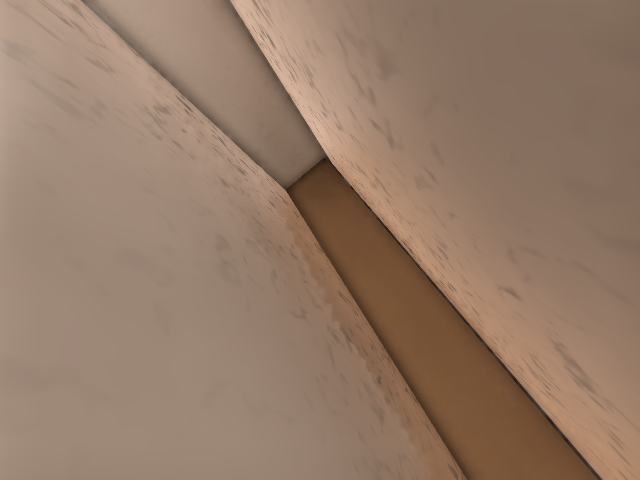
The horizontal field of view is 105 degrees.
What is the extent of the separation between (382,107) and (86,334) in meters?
0.217

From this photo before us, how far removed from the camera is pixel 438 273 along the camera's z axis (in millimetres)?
465

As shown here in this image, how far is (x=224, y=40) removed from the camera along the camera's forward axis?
49.2 cm

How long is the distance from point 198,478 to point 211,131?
56.8 cm

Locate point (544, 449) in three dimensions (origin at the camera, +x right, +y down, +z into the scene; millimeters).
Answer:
(389, 363, 422)

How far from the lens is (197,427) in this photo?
12.1cm

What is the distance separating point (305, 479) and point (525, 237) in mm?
196

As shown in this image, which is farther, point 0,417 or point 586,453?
point 586,453

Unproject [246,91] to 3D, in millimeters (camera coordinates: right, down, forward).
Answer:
(-175, -353, 580)

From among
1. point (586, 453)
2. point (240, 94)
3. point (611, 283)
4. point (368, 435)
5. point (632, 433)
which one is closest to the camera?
point (611, 283)

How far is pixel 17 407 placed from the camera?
0.079 metres

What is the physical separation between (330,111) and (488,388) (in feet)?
1.912

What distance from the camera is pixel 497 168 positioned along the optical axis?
0.375 ft

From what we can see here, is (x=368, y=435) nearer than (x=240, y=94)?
Yes

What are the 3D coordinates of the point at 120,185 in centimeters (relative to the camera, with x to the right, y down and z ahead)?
(-15.2, -4.1, 18.6)

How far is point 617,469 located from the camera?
28.7cm

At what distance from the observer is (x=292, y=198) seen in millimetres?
849

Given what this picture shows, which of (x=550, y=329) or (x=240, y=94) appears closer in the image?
(x=550, y=329)

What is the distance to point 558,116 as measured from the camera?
74 millimetres

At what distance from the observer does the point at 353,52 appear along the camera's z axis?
0.162 meters

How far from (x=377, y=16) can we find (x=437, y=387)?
2.014 feet

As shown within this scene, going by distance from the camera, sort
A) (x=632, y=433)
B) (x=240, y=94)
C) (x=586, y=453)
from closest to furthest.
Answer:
(x=632, y=433) → (x=586, y=453) → (x=240, y=94)

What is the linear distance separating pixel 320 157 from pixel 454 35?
2.581 ft
